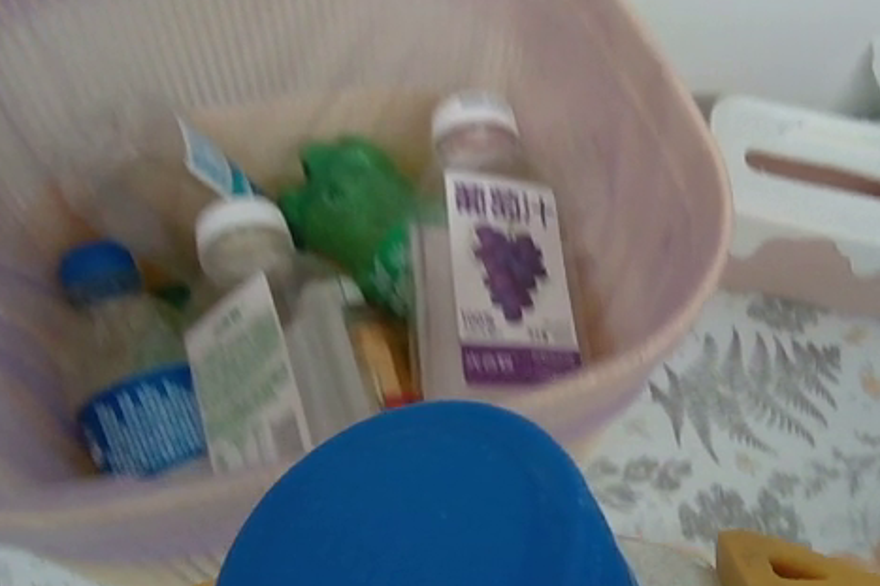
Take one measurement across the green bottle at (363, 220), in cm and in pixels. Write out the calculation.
Actual size ≈ 5.5 cm
Edge pixels: (332, 260), (402, 173)
Size in the image = √((402 − 332)² + (260 − 173)²) = 112 px
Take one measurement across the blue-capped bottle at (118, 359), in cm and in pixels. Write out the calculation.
Actual size ≈ 4.6 cm
Edge pixels: (67, 372), (181, 344)
Size in the image = √((181 − 67)² + (372 − 344)²) = 117 px
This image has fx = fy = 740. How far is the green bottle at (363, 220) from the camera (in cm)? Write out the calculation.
Distance from the camera = focal length × actual size / size in the image = 740 × 5.5 / 112 = 36.3 cm
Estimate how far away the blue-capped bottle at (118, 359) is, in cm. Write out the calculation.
Distance from the camera = focal length × actual size / size in the image = 740 × 4.6 / 117 = 29.1 cm
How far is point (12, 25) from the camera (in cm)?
27.6
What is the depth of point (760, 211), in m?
0.509
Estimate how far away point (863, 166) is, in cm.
54.7
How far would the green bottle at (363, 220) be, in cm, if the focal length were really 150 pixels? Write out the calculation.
Distance from the camera = focal length × actual size / size in the image = 150 × 5.5 / 112 = 7.4 cm
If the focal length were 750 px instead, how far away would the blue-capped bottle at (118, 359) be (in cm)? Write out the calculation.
Distance from the camera = focal length × actual size / size in the image = 750 × 4.6 / 117 = 29.5 cm
